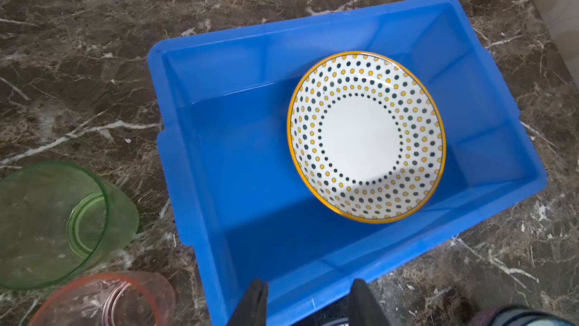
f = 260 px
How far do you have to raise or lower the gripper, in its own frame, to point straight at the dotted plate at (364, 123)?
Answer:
down by 0.037 meters
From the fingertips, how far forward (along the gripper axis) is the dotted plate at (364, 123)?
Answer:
0.259 meters
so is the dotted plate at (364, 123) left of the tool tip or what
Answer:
no
